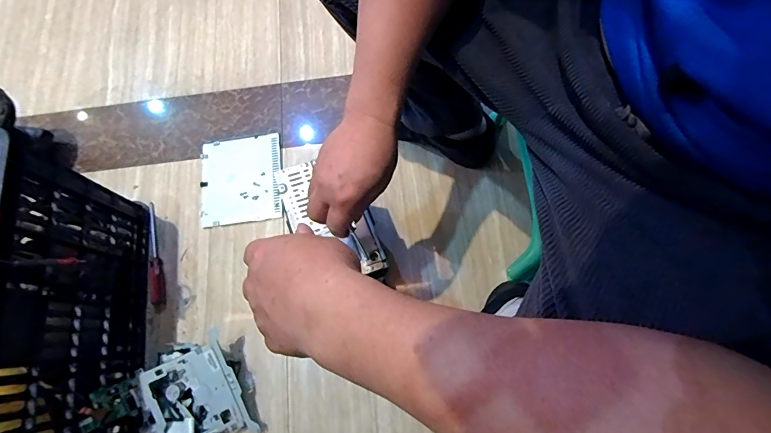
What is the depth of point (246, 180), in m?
0.746
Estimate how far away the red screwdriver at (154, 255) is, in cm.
71.5
